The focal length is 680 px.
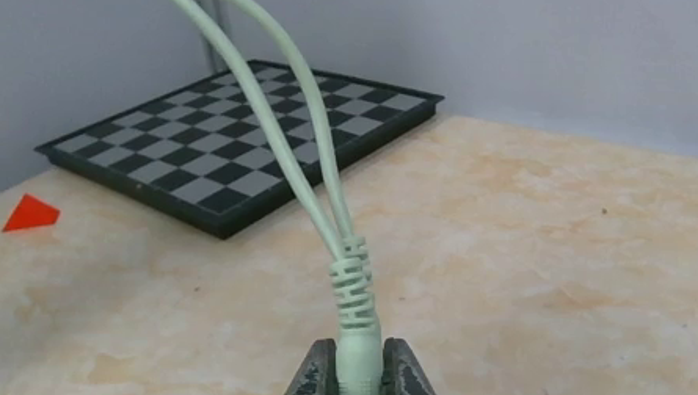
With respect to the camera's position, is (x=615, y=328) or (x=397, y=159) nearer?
(x=615, y=328)

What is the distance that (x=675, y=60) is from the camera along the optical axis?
2.028ft

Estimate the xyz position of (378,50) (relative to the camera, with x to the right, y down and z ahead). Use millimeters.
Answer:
(37, -171, 818)

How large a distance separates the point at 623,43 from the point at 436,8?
204 mm

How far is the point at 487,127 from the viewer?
71.9 cm

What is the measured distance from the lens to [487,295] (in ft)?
1.540

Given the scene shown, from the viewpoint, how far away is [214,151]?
2.252 feet

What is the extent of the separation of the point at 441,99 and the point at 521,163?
0.470 ft

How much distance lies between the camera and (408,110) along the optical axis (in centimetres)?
72.5

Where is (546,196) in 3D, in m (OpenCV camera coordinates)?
(0.171, 0.000, 0.579)

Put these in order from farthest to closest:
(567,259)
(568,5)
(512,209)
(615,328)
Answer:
(568,5) → (512,209) → (567,259) → (615,328)

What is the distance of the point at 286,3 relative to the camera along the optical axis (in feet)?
2.871

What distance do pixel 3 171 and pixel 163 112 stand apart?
18.1 cm

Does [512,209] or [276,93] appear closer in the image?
[512,209]

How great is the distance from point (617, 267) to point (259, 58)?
0.603 meters

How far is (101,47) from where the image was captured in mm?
824

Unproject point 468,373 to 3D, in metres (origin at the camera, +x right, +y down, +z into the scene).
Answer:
(0.073, 0.108, 0.404)

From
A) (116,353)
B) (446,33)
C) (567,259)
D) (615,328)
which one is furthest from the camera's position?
(446,33)

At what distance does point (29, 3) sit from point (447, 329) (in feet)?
1.912

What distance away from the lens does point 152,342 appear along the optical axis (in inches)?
18.36

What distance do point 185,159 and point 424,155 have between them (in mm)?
234

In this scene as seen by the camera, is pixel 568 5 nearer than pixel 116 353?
No

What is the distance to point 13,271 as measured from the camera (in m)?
0.570
